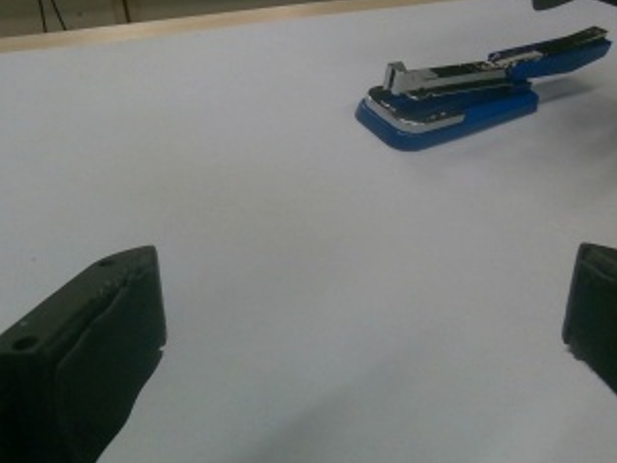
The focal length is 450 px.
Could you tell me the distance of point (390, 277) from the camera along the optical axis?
0.196 m

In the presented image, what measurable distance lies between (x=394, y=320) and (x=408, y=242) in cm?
4.7

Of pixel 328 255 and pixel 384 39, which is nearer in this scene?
pixel 328 255

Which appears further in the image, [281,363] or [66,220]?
[66,220]

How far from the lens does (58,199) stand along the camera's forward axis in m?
0.219

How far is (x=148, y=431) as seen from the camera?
0.143 metres

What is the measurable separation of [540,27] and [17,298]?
1.668ft

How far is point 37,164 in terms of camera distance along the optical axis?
0.238 m

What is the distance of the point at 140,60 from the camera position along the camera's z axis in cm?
33.7

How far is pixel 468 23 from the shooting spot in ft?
1.472

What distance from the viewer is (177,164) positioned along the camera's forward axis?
0.246 m

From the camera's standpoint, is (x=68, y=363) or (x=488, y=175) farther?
(x=488, y=175)

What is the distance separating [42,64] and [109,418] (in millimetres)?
329

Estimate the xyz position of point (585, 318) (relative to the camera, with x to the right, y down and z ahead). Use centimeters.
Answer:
(5.4, 1.7, 8.5)

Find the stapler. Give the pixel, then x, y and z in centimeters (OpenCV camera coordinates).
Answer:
[468,87], at (10.4, -9.3, 28.6)

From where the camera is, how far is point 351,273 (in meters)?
0.197

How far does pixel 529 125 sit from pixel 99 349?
1.023 ft

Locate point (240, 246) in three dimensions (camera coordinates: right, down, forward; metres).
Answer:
(-0.031, 0.007, 0.204)
